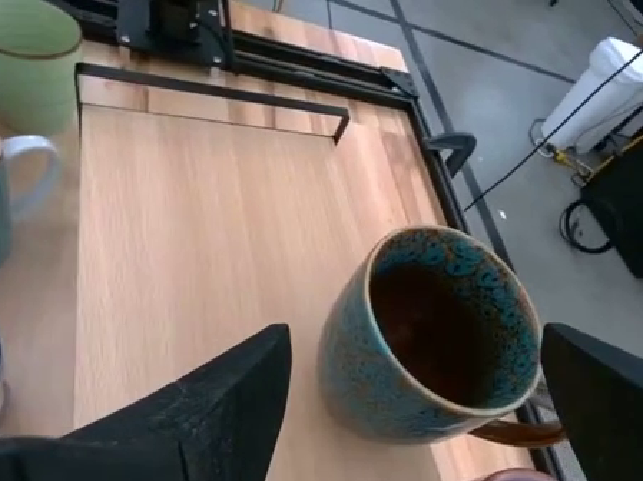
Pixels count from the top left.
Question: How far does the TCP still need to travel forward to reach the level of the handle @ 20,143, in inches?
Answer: approx. 10.0 inches

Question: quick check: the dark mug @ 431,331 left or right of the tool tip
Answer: right

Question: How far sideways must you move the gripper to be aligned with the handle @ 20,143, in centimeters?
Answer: left 27.7 centimeters

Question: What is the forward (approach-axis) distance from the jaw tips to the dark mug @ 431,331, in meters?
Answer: approx. 0.160 meters

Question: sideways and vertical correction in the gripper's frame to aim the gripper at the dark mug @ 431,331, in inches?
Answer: right 0.8 inches / down 3.4 inches

